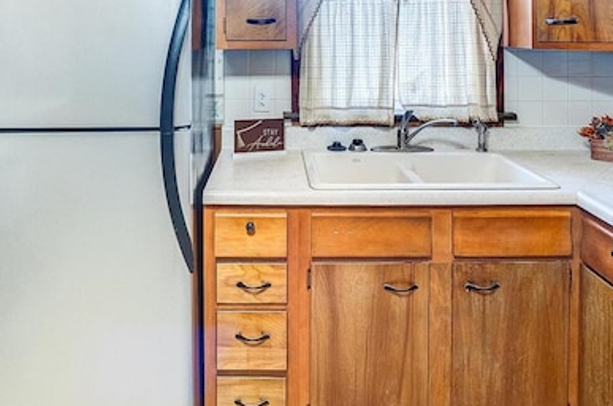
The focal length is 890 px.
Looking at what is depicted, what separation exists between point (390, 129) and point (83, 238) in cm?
151

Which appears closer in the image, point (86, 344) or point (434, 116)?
point (86, 344)

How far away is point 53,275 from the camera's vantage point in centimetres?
229

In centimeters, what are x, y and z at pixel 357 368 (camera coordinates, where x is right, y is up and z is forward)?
(15, -50, 272)

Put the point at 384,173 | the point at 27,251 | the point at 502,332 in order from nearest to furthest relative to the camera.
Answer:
the point at 27,251 < the point at 502,332 < the point at 384,173

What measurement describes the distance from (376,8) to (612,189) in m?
1.16

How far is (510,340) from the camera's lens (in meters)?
2.72

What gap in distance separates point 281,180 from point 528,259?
2.60 feet

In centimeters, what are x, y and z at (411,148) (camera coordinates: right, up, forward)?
(39, 20, 334)

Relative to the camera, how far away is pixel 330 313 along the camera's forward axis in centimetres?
270

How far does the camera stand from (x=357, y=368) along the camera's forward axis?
2723 millimetres

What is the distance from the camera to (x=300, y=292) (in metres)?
2.68

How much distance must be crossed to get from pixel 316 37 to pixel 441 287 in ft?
3.77

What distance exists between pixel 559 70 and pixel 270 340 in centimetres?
161

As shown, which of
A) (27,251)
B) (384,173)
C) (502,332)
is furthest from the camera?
(384,173)

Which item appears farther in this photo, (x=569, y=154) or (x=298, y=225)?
(x=569, y=154)

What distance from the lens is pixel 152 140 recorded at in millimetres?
2269

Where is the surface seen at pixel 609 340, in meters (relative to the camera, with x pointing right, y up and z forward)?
(0.82, -0.37, 2.44)

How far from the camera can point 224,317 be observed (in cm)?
269

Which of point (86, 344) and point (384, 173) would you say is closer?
point (86, 344)

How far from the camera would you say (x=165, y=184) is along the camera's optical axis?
2.27 m

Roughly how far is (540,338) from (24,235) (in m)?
1.54

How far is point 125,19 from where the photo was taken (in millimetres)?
2234
